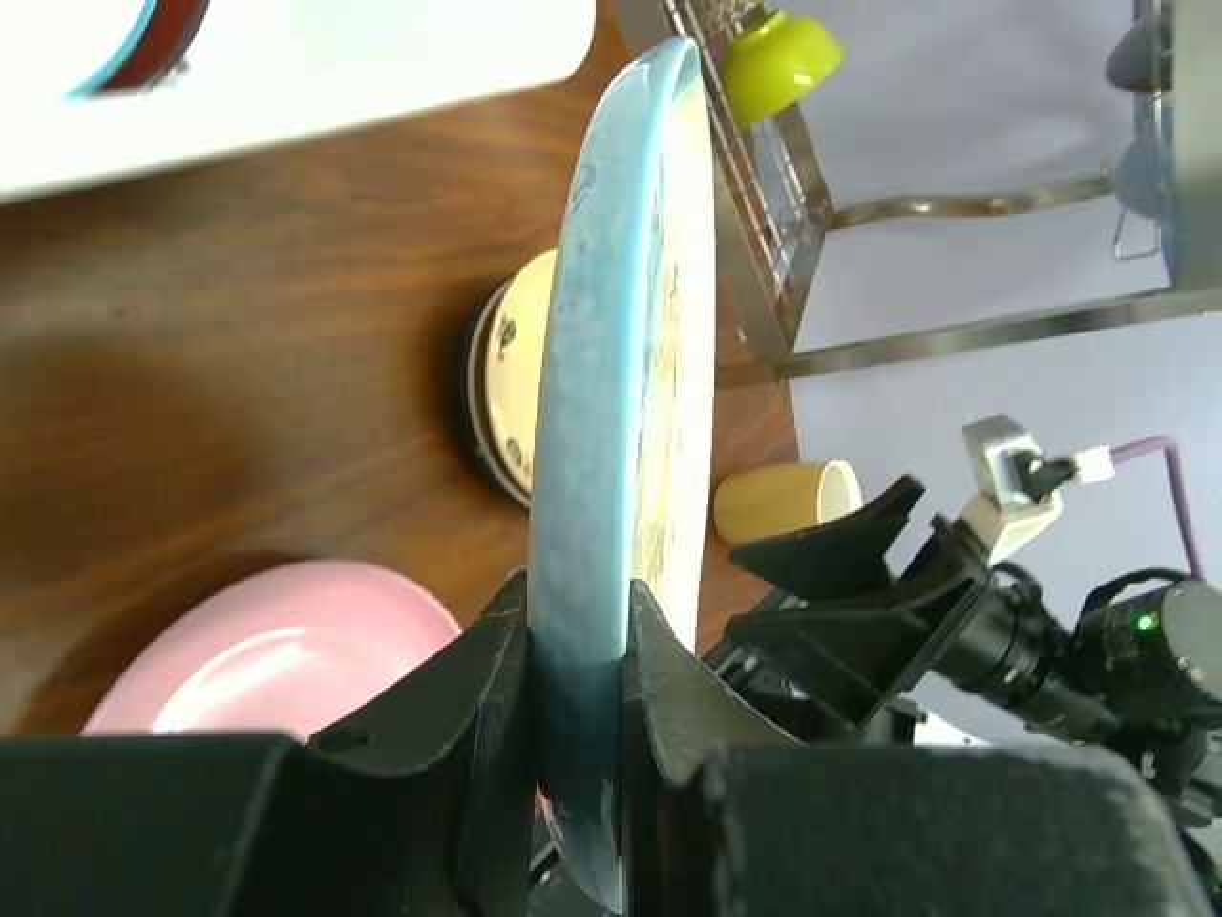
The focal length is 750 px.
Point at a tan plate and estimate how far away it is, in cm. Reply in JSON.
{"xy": [516, 333], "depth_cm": 42.6}
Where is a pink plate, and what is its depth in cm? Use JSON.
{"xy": [291, 648], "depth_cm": 33.1}
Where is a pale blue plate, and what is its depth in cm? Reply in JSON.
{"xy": [625, 396], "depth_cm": 10.1}
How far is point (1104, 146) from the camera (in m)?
0.66
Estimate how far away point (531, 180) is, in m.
0.48
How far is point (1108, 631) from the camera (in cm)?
35.6
